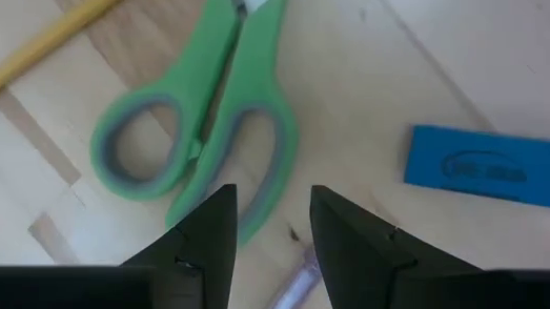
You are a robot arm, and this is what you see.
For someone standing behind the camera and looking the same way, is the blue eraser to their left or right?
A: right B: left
A
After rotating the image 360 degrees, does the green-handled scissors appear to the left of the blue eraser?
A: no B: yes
B
